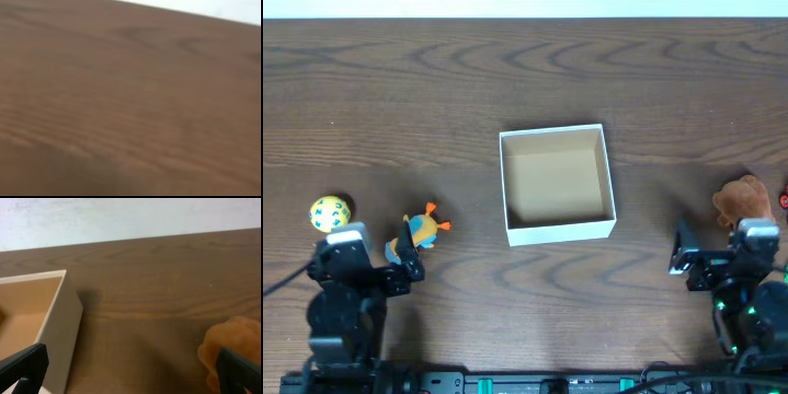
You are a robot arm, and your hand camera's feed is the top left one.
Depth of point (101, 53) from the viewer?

Around 0.489 m

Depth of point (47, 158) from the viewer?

Around 0.343 m

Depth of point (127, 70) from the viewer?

Around 0.471 m

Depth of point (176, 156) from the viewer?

Around 0.373 m

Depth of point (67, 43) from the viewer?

Around 0.495 m

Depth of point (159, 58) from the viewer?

Around 0.501 m

